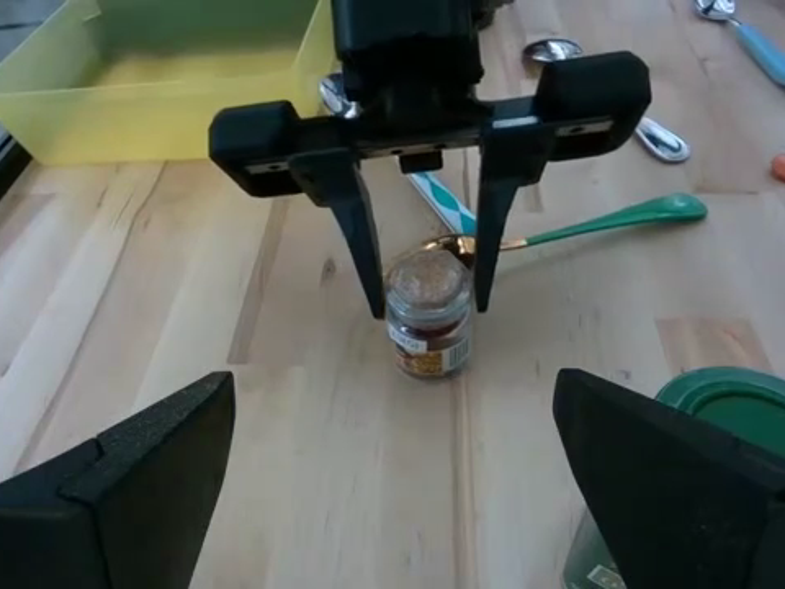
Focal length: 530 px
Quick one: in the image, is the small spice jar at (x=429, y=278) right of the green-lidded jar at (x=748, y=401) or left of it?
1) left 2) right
1) left
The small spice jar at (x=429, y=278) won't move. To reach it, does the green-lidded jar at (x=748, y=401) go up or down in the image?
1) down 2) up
2) up
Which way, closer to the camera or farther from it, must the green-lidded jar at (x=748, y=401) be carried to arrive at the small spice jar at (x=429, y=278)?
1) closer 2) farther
2) farther
